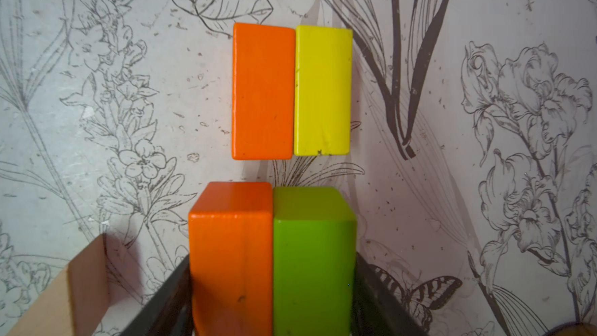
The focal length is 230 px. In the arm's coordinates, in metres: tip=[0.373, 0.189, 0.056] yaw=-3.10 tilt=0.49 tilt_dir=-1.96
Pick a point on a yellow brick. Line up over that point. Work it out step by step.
Yellow brick: at (322, 89)
Spot straight below the gripper: (273, 266)
Error right in the image ≈ 0.028 m
Error up in the image ≈ 0.073 m
Image right, in the arm's axes = (cos(yaw), sin(yaw)) = (cos(-3.10), sin(-3.10)) = (-0.999, -0.042)
Image up, in the arm's axes = (-sin(yaw), cos(yaw)) = (0.042, -0.999)
Move = error right · image right + error up · image up = 0.028 · (-0.999, -0.042) + 0.073 · (0.042, -0.999) = (-0.025, -0.074) m
New position = tip + move = (0.373, 0.189) + (-0.025, -0.074) = (0.348, 0.115) m
Distance to move = √((-0.025)² + (-0.074)²) = 0.078 m
Lined up already (within 0.02 m)? 0.078 ≥ 0.02, so no
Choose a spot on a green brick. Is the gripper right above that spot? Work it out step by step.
Green brick: at (314, 264)
Spot straight below the gripper: (273, 266)
Error right in the image ≈ 0.011 m
Error up in the image ≈ 0.010 m
Image right, in the arm's axes = (cos(yaw), sin(yaw)) = (cos(-3.10), sin(-3.10)) = (-0.999, -0.042)
Image up, in the arm's axes = (-sin(yaw), cos(yaw)) = (0.042, -0.999)
Move = error right · image right + error up · image up = 0.011 · (-0.999, -0.042) + 0.010 · (0.042, -0.999) = (-0.011, -0.010) m
New position = tip + move = (0.373, 0.189) + (-0.011, -0.010) = (0.362, 0.179) m
Distance to move = √((-0.011)² + (-0.010)²) = 0.015 m
Lined up (within 0.02 m)? 0.015 < 0.02, so yes
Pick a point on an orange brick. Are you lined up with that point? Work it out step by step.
Orange brick: at (261, 91)
Spot straight below the gripper: (273, 266)
Error right in the image ≈ -0.003 m
Error up in the image ≈ 0.070 m
Image right, in the arm's axes = (cos(yaw), sin(yaw)) = (cos(-3.10), sin(-3.10)) = (-0.999, -0.042)
Image up, in the arm's axes = (-sin(yaw), cos(yaw)) = (0.042, -0.999)
Move = error right · image right + error up · image up = -0.003 · (-0.999, -0.042) + 0.070 · (0.042, -0.999) = (0.006, -0.070) m
New position = tip + move = (0.373, 0.189) + (0.006, -0.070) = (0.379, 0.119) m
Distance to move = √(0.006² + (-0.070)²) = 0.070 m
Lined up (within 0.02 m)? 0.070 ≥ 0.02, so no
